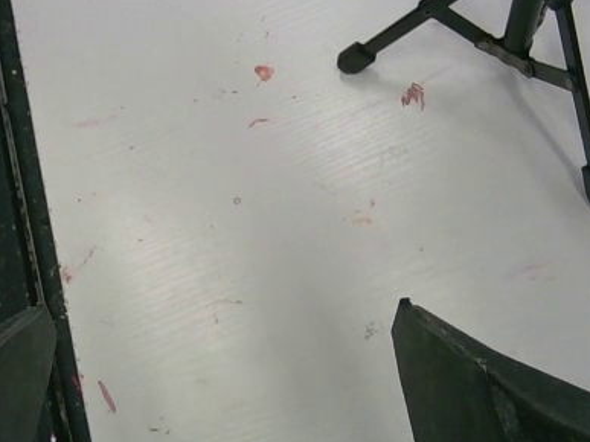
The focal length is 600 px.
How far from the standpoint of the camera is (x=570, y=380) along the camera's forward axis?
285 mm

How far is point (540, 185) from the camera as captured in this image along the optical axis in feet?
1.050

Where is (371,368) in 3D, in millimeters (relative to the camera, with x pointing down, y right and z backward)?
(74, 38, -302)

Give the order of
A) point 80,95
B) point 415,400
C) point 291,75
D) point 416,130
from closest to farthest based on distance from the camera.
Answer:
1. point 415,400
2. point 416,130
3. point 291,75
4. point 80,95

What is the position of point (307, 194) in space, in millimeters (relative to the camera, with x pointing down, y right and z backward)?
(-15, 6, -341)

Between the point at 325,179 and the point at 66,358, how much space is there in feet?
0.597

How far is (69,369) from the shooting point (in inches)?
13.06

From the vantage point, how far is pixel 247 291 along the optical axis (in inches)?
12.87

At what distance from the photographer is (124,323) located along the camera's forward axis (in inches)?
13.09

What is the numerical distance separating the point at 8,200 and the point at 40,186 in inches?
0.91

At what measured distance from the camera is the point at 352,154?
0.345 metres

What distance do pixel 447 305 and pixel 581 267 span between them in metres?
0.066

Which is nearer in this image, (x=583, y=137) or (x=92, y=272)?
(x=583, y=137)

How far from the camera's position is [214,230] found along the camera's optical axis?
0.343 metres

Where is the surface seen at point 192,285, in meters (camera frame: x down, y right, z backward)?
(0.037, -0.058, -0.334)

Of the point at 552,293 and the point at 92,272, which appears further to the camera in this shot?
the point at 92,272

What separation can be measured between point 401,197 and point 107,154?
18.5cm

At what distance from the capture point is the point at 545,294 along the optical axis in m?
0.300

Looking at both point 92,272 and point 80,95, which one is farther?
point 80,95

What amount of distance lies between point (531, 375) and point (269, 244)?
0.792 feet

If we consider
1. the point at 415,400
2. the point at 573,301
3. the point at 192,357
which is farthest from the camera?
the point at 192,357

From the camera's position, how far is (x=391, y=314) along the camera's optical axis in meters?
0.310

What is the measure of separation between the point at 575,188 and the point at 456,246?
2.61 inches
